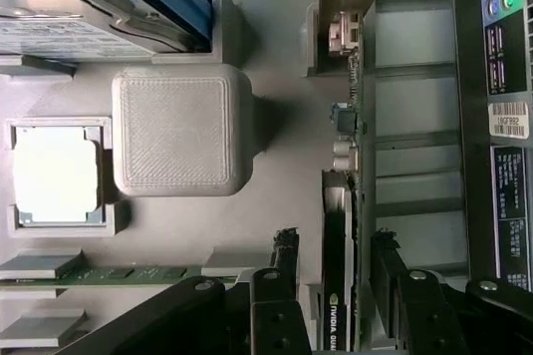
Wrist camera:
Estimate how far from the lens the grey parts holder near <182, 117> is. The grey parts holder near <182, 117> has a depth from the camera of 83 mm.
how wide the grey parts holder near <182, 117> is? The true width of the grey parts holder near <182, 117> is 30 mm.
